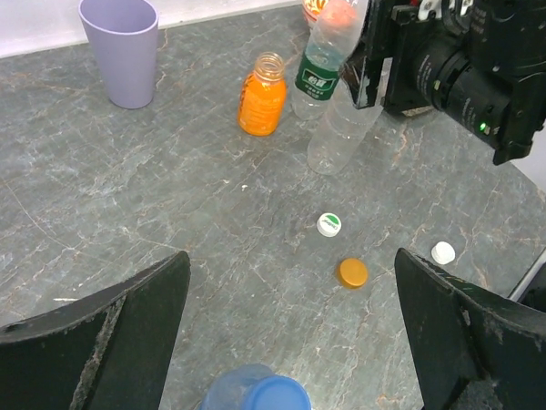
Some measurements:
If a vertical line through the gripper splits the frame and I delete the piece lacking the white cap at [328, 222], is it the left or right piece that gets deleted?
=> left
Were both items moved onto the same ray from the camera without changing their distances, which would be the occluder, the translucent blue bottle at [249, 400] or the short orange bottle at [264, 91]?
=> the translucent blue bottle
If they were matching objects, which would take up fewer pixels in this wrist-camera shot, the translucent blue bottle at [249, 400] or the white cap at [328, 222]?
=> the white cap
